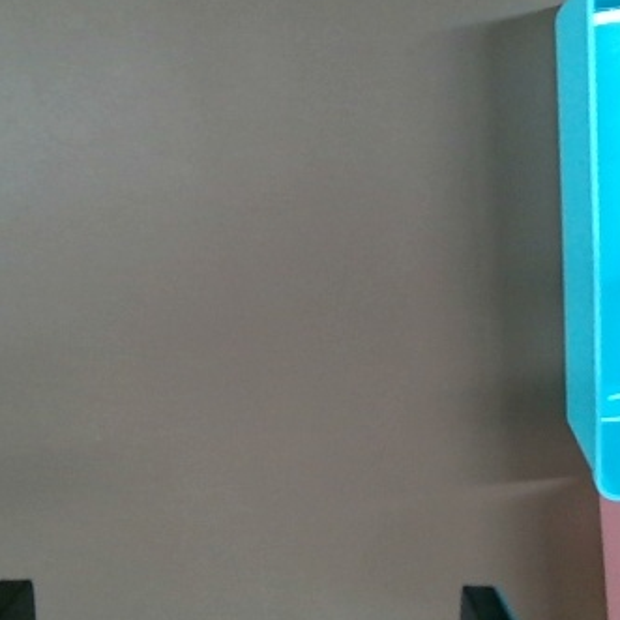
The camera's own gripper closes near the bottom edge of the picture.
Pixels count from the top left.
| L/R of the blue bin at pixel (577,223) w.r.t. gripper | right |
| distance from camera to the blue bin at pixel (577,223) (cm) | 45.3 |
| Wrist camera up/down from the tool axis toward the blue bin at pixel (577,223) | up |
